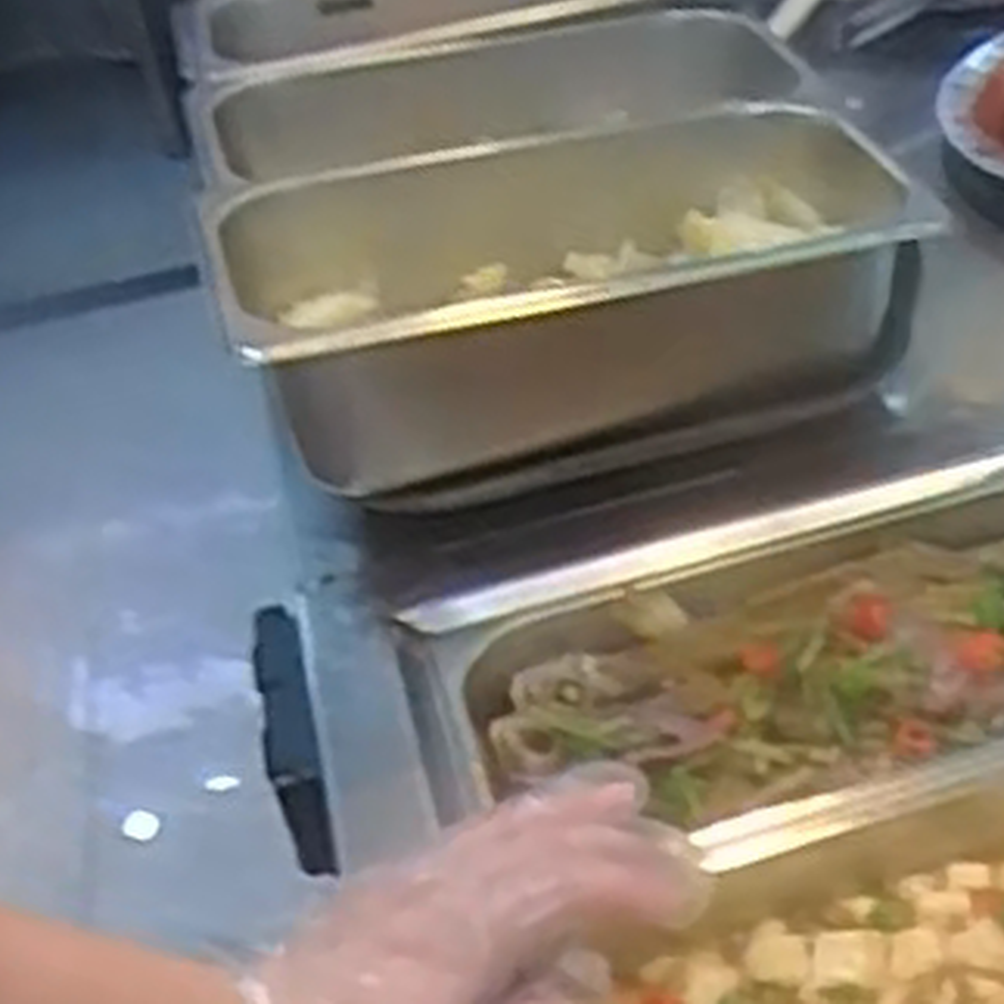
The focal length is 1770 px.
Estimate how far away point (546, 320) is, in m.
0.79
